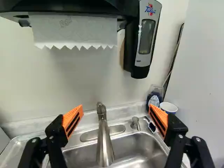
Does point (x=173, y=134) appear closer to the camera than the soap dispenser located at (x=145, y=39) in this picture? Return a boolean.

True

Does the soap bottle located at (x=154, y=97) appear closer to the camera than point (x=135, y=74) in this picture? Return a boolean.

False

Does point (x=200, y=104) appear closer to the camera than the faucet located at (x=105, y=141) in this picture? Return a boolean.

False

